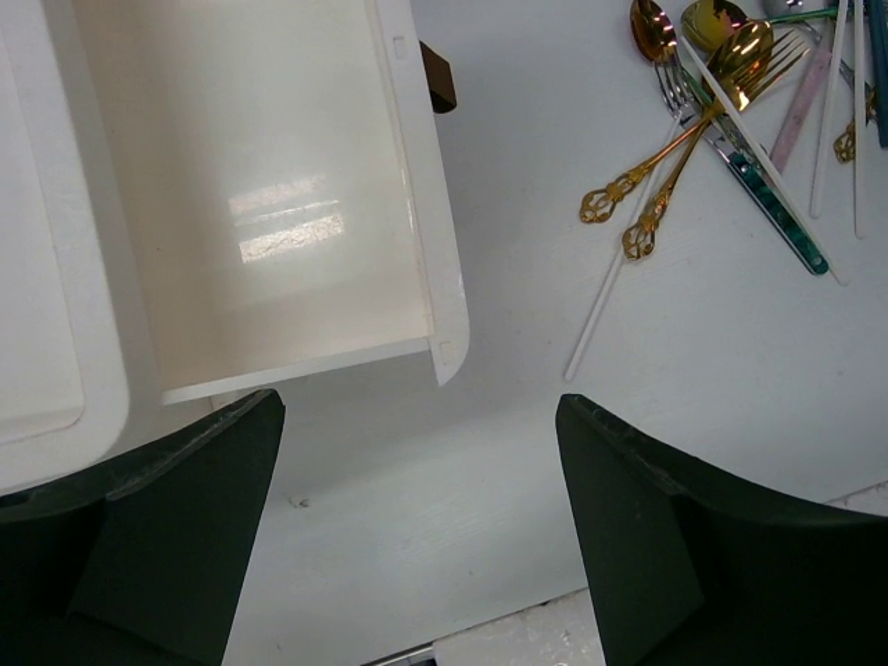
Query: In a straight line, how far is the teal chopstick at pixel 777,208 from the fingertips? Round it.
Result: 16 in, roughly.
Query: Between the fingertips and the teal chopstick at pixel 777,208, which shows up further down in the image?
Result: In the image, the fingertips appear further down.
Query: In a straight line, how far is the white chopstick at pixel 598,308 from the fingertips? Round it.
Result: 12 in, roughly.
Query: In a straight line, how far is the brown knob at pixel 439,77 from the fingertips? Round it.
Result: 7 in, roughly.
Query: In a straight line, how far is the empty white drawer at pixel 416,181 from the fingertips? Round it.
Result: 4 in, roughly.
